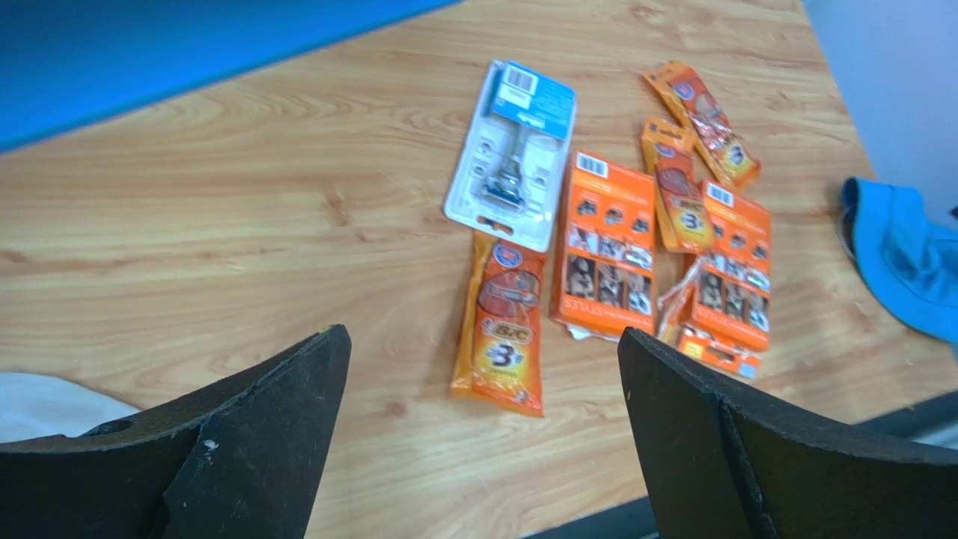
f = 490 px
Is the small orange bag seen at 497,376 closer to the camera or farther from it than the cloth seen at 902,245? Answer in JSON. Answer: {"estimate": "closer"}
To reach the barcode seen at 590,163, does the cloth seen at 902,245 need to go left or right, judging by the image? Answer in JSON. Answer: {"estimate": "left"}
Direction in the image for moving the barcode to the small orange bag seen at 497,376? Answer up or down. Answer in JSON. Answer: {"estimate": "down"}
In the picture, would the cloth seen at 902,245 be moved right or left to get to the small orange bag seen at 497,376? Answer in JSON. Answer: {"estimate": "left"}
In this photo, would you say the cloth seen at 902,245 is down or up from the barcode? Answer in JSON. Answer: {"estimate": "down"}
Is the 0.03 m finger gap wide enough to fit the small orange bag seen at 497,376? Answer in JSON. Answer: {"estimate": false}
